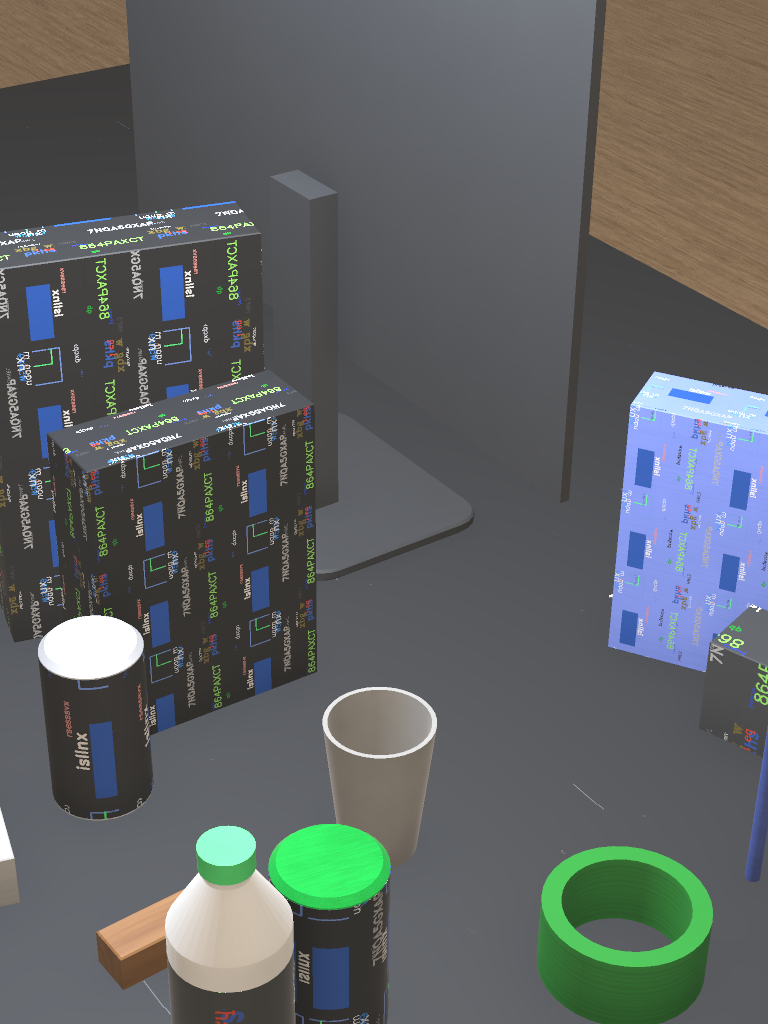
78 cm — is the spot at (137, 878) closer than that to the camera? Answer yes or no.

no

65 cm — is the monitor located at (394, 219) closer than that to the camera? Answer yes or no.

no

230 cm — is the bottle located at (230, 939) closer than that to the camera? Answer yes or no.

yes

